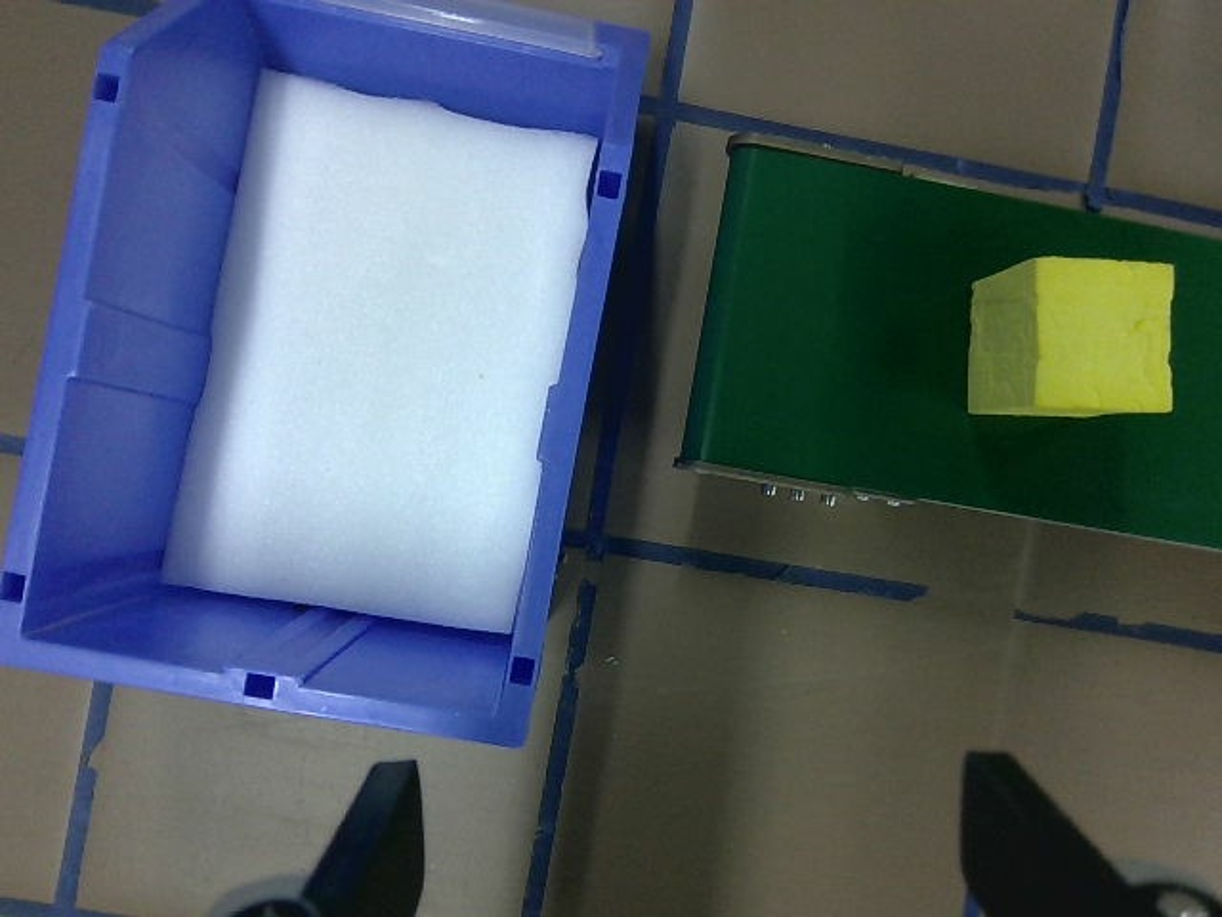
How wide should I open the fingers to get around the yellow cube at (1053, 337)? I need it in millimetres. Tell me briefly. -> I'd estimate 80mm.
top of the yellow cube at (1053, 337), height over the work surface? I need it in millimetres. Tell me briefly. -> Its top is 147mm up.
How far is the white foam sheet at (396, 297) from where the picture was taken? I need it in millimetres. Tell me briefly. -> 440mm, roughly.
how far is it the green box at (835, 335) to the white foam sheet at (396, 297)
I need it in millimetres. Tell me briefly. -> It's about 215mm.
